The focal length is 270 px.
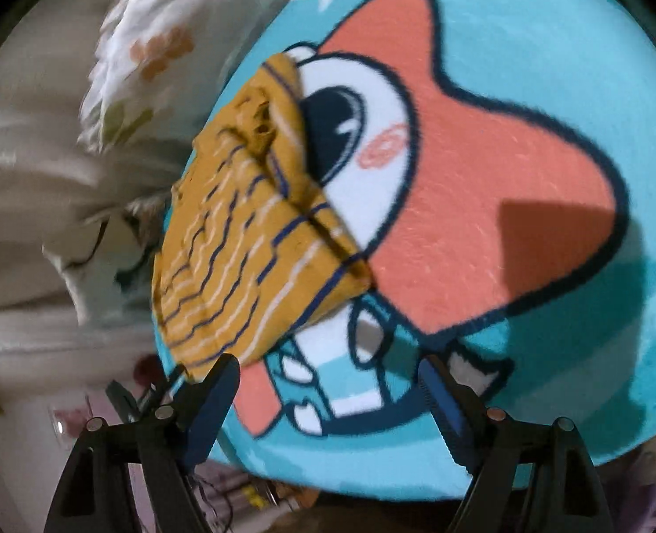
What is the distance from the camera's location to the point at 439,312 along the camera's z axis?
137 mm

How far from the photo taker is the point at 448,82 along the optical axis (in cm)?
11.9

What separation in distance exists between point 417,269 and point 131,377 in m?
2.00

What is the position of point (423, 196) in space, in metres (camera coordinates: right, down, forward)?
(0.052, -0.039, 0.140)

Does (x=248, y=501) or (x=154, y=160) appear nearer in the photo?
(x=154, y=160)

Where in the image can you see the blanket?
(574, 90)

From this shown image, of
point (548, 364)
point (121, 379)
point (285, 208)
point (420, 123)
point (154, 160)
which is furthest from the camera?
point (121, 379)

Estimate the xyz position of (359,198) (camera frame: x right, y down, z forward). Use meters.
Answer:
(0.020, -0.043, 0.169)

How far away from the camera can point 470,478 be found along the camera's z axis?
11.5 centimetres

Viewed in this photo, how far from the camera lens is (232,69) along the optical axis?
0.913 feet

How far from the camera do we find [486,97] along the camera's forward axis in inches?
4.14

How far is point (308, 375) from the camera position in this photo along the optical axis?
0.21 metres

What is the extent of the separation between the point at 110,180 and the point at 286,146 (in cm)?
42.0

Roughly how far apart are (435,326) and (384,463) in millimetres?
118

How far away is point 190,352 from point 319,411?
0.815 ft

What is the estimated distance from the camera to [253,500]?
1.42 m

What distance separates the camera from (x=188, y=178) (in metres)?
0.36

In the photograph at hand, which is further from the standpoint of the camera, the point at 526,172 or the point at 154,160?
the point at 154,160
